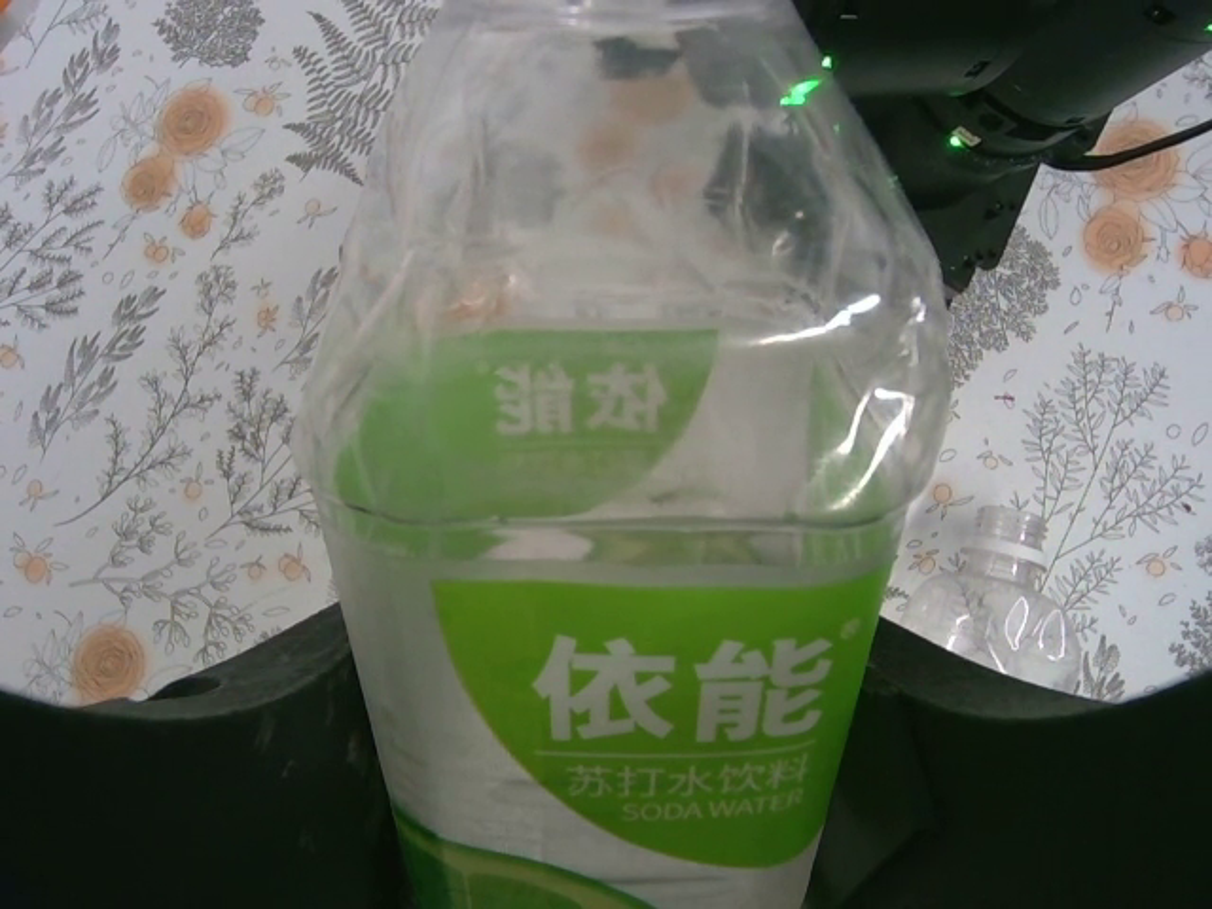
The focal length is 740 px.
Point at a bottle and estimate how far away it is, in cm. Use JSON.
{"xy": [987, 610], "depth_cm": 33.3}
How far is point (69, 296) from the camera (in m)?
0.400
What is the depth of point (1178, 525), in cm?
32.9
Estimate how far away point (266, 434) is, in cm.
37.9
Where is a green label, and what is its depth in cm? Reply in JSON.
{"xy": [678, 714], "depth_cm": 6.9}
